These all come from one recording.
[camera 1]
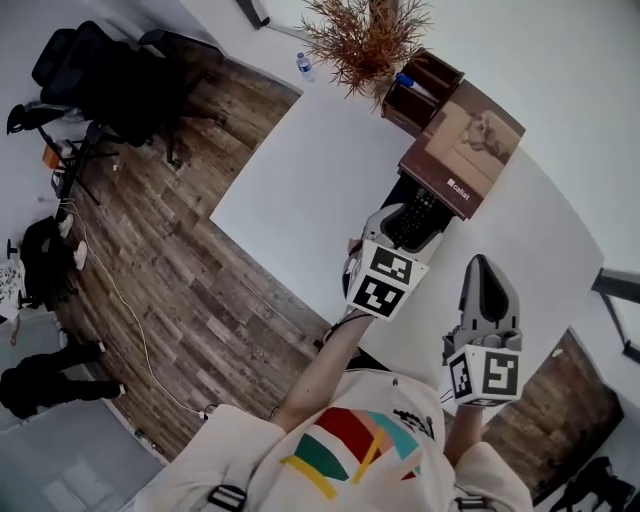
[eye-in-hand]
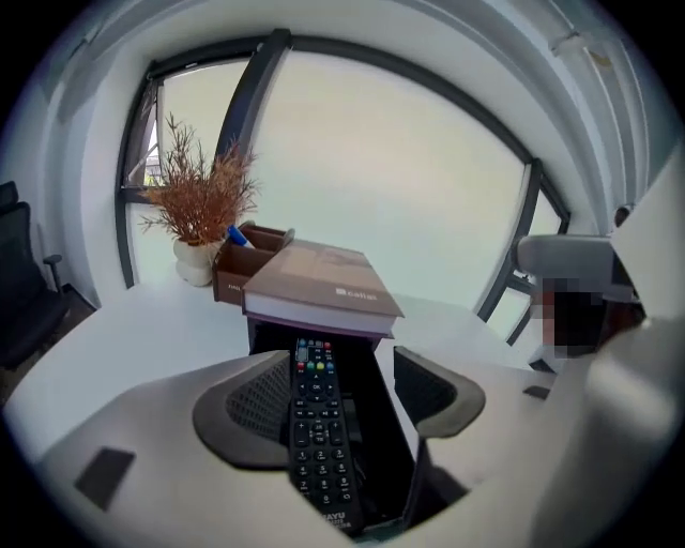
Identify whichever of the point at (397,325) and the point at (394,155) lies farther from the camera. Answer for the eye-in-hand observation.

point at (394,155)

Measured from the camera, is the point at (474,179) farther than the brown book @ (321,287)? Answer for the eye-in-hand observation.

yep

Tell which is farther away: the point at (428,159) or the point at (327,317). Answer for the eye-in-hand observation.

point at (428,159)

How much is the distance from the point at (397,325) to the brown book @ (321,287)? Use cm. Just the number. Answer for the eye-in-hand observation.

22.3

